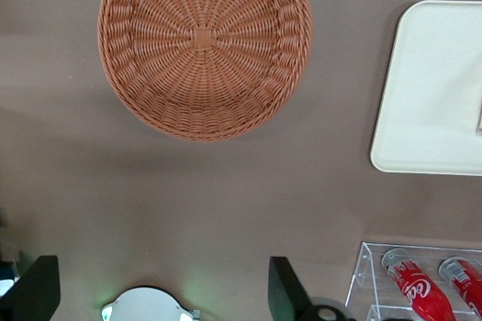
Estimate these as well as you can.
### How far are you from the basket weave @ (x=204, y=26)? Measure from the fingertips. Roughly is fine.
~17 inches

